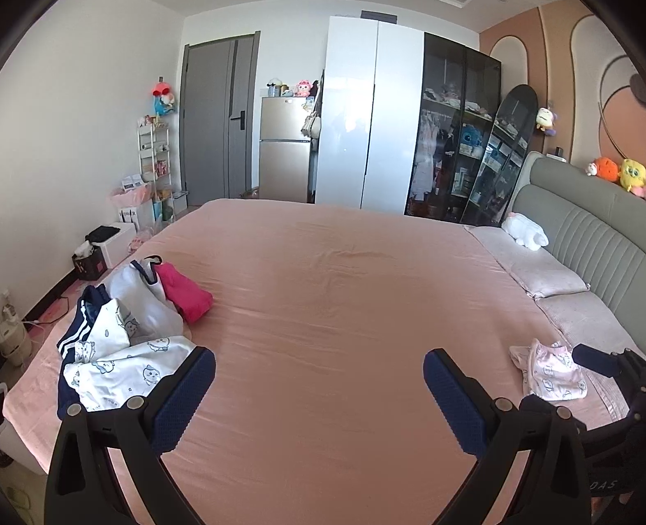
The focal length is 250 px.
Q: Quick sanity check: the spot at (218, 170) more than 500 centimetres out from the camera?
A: no
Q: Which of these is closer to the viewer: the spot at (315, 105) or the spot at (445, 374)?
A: spot at (445, 374)
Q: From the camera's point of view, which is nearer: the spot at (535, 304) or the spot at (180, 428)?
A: spot at (180, 428)
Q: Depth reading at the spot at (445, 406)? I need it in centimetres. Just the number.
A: 7.8
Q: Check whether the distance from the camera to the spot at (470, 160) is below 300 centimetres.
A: yes
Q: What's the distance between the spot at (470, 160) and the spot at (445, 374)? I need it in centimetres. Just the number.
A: 231.4
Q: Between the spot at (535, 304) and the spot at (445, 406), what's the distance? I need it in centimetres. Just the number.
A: 92.9
